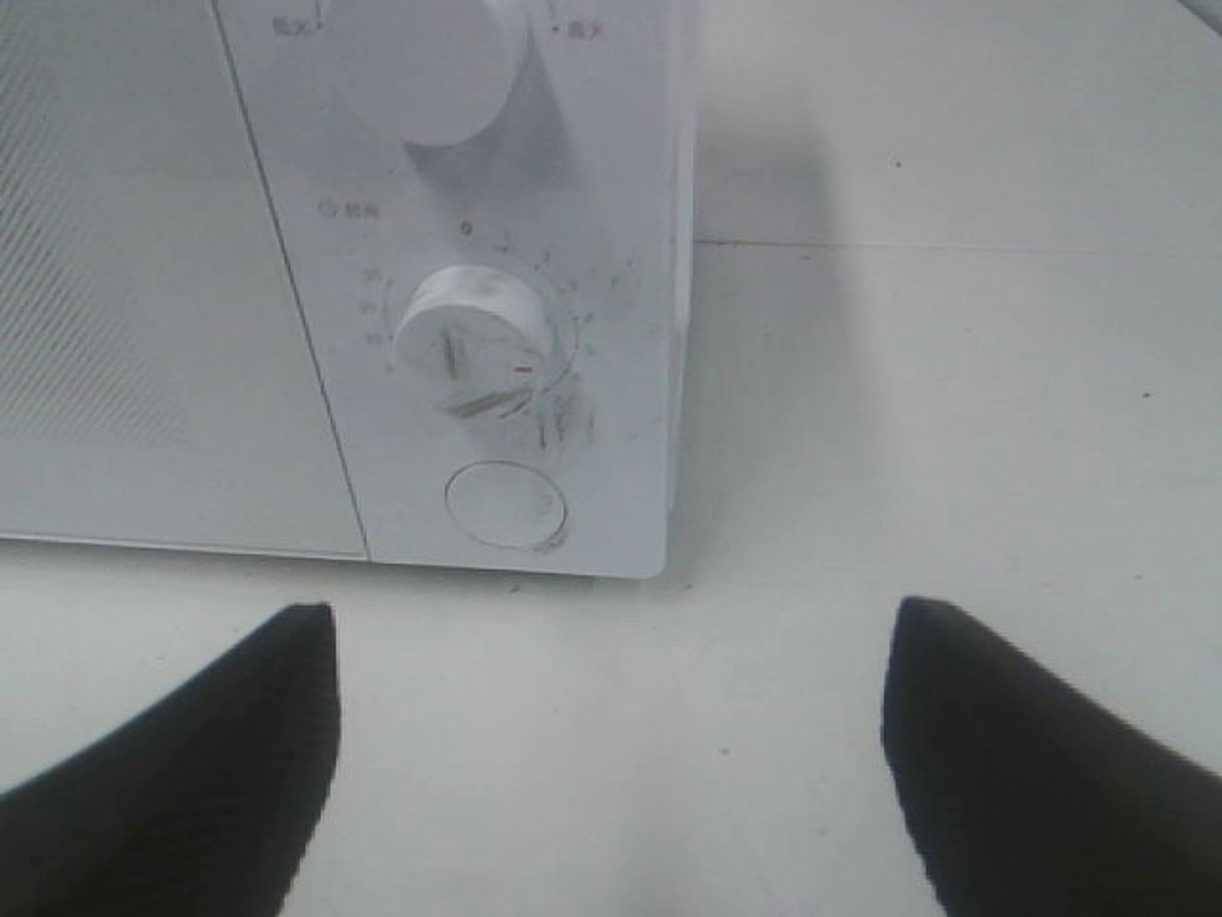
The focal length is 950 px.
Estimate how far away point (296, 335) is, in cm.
24.9
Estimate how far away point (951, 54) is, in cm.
72.9
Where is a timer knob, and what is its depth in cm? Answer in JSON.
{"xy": [478, 339], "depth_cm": 22.1}
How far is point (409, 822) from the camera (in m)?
0.25
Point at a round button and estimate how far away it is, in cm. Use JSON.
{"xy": [503, 501], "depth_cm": 27.8}
